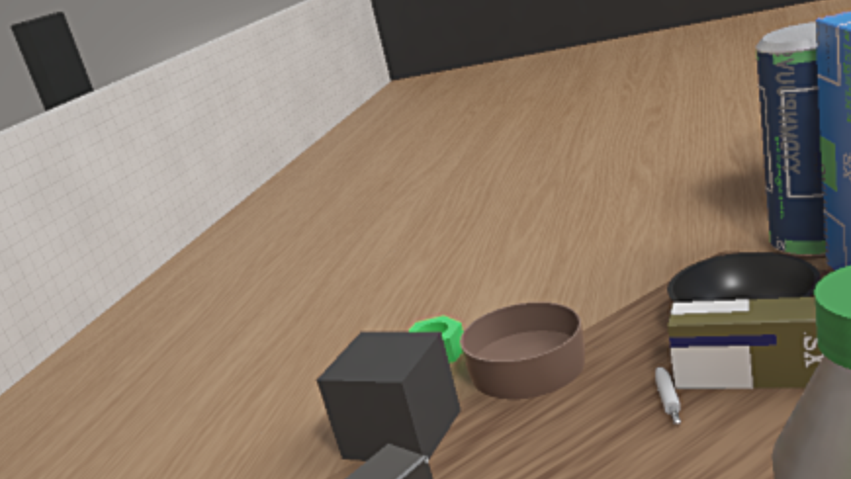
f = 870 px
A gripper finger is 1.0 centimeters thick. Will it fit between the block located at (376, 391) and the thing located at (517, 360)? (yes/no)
Yes
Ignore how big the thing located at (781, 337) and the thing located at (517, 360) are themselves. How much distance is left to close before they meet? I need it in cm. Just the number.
5.0
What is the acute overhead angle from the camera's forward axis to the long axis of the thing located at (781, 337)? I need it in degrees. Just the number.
65
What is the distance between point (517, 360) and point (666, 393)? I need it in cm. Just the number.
7.7
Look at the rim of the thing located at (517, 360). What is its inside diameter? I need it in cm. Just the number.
6.6
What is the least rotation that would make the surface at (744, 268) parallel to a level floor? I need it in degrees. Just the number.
61
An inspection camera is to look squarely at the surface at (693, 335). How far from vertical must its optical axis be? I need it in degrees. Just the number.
89
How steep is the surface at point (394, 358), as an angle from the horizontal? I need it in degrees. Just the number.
0
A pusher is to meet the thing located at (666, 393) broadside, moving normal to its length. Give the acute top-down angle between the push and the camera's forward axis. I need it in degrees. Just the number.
85
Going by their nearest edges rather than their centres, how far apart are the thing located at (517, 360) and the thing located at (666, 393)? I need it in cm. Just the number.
4.1
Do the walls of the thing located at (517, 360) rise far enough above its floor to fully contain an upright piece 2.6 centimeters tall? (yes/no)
No
